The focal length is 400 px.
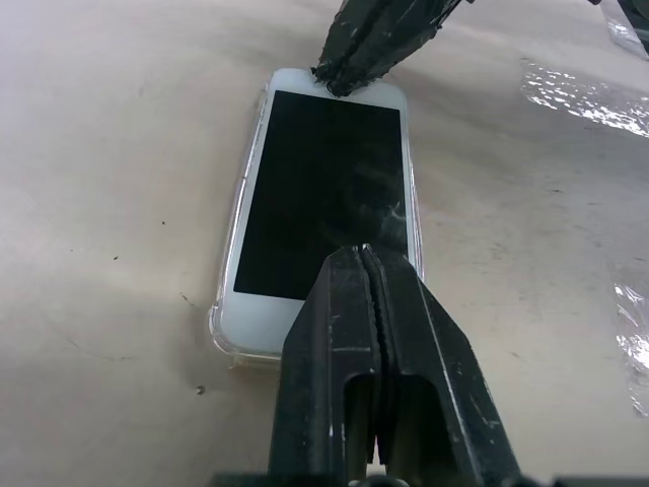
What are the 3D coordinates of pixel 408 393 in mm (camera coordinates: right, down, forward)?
(12, 22, 58)

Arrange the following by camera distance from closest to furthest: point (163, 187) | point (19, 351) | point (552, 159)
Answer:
1. point (19, 351)
2. point (163, 187)
3. point (552, 159)

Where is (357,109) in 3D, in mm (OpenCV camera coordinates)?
(13, -52, 152)

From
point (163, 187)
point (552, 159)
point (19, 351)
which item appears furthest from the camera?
point (552, 159)

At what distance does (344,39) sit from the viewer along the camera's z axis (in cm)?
14.6

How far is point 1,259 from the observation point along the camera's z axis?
0.349ft

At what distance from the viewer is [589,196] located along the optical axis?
0.157 metres

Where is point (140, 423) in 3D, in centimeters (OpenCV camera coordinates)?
(-4.2, 4.1, 9.0)

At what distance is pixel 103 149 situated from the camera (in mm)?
133

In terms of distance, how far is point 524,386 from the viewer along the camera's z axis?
0.108 m

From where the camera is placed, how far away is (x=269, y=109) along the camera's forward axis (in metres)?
0.148

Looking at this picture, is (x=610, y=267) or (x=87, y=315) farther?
(x=610, y=267)

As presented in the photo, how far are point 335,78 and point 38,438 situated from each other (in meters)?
0.141

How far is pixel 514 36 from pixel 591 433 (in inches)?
8.60

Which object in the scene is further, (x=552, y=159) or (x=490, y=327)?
(x=552, y=159)

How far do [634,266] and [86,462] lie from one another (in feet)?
0.571

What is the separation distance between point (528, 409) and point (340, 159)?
0.307ft

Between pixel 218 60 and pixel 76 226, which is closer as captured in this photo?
pixel 76 226

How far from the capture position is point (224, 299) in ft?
0.342

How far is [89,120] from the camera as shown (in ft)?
0.456

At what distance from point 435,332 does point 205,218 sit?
8.3 centimetres

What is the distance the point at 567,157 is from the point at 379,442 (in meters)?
0.158

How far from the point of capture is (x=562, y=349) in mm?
116
